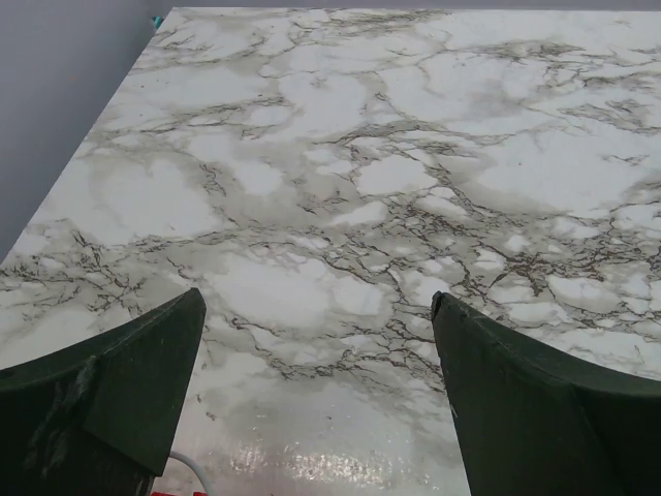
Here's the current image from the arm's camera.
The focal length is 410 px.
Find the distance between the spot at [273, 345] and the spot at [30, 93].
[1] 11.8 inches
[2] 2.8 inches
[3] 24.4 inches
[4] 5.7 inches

[1] 11.8 inches

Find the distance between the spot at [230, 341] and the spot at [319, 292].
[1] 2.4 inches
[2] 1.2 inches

[1] 2.4 inches

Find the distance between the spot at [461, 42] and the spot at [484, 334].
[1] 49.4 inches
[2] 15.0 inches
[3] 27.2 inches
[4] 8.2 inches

[2] 15.0 inches

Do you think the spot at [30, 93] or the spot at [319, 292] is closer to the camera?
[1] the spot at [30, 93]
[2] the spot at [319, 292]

[2] the spot at [319, 292]

